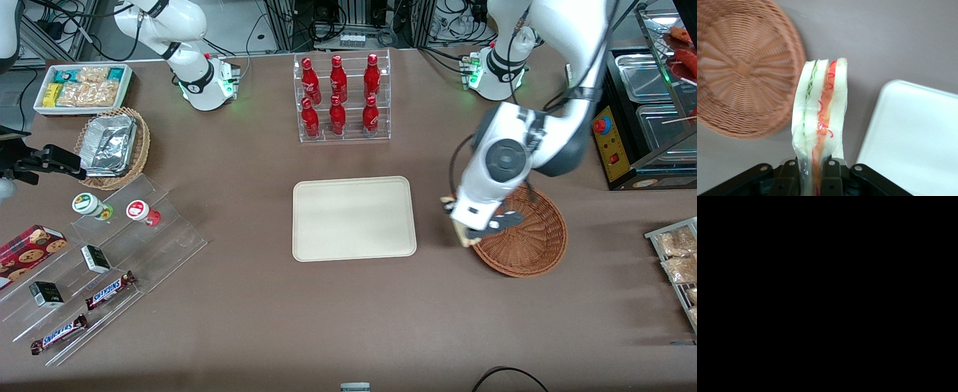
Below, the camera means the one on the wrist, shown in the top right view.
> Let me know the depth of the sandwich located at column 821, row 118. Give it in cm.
13.9 centimetres
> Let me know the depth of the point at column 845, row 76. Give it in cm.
16.4 centimetres
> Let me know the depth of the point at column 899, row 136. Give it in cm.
34.7 centimetres
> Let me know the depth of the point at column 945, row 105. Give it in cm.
31.9 centimetres
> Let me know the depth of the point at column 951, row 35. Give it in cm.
28.8 centimetres
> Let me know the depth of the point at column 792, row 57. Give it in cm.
31.7 centimetres
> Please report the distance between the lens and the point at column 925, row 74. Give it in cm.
31.0 centimetres
